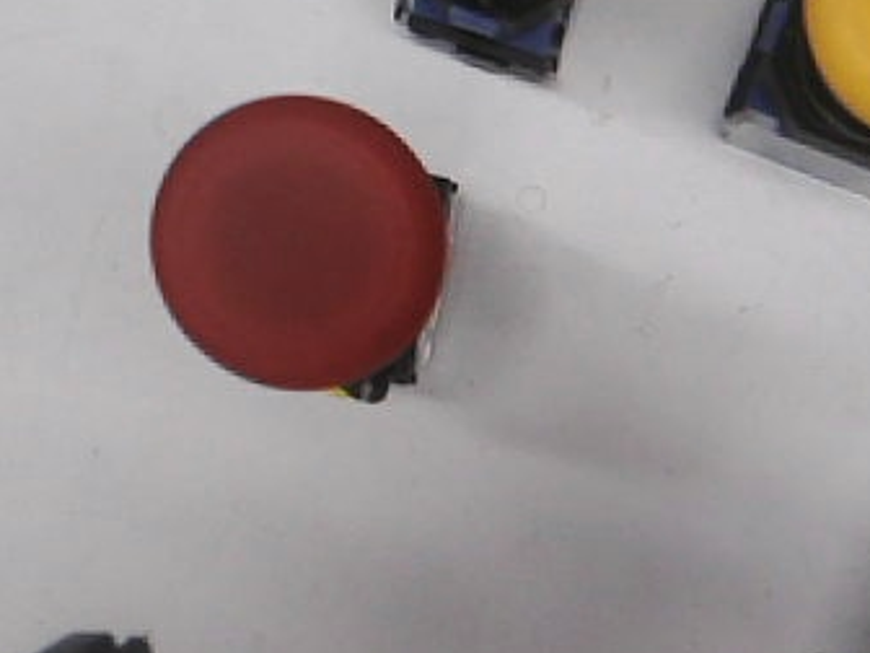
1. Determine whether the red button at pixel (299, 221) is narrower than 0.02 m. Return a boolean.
False
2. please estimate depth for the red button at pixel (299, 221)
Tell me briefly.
Approximately 0.168 m.
